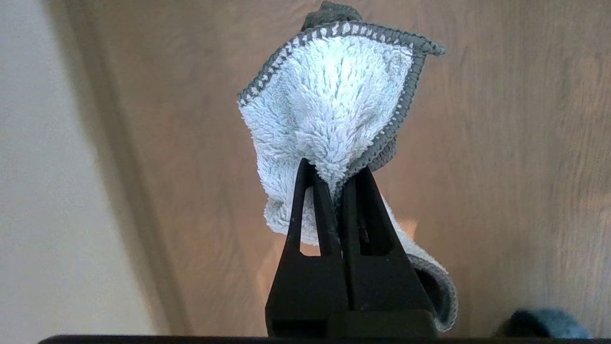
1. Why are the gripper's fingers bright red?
The gripper's fingers are black, not red.
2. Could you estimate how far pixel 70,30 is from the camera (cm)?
37.8 centimeters.
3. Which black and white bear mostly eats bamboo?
The giant panda
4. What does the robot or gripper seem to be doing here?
It seems to be picking up or carrying a small fluffy cloth.
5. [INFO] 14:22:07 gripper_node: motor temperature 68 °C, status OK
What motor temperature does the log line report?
The log line reports a motor temperature of 68 °C.
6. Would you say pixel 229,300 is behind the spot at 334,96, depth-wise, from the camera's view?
Yes.
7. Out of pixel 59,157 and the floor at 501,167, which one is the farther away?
The floor at 501,167.
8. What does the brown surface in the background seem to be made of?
It seems to be made of wood or something with a wood-grain finish.
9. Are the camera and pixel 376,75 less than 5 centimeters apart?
No.
